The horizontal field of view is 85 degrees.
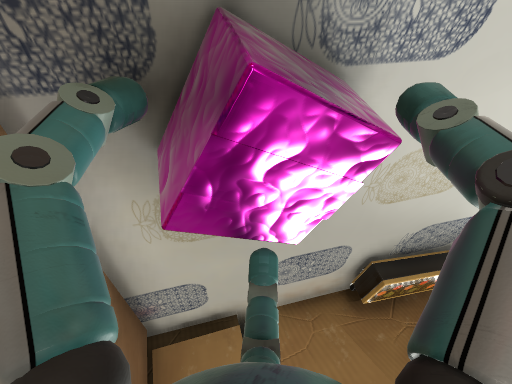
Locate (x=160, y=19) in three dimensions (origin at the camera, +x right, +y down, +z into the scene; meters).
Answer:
(-0.041, -0.074, 0.121)

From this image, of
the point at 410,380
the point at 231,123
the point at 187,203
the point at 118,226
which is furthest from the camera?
the point at 118,226

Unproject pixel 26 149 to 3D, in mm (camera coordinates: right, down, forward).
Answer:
(-54, -10, 66)

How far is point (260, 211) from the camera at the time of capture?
0.139 metres

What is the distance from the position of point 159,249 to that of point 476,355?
0.762 ft

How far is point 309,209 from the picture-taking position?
0.148m

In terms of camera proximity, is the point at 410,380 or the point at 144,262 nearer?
the point at 410,380

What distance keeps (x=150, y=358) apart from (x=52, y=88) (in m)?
0.352

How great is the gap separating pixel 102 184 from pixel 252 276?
109 millimetres

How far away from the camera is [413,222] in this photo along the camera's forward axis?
0.337 m

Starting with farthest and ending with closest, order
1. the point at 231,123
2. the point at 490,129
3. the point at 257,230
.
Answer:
1. the point at 257,230
2. the point at 231,123
3. the point at 490,129

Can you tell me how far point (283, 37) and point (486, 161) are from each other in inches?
4.29

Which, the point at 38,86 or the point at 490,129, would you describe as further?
the point at 38,86

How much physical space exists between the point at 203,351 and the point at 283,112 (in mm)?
344

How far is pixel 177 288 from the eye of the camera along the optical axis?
303mm

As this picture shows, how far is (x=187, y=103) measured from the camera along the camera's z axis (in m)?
0.132

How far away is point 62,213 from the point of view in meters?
0.061

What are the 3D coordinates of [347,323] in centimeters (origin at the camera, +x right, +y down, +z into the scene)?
(13.1, 18.8, 40.3)

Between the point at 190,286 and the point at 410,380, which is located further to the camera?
the point at 190,286

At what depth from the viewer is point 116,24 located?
4.66 inches

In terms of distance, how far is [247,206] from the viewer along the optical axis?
134 mm

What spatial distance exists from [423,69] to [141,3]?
164 mm

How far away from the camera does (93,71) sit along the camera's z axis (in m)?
0.129
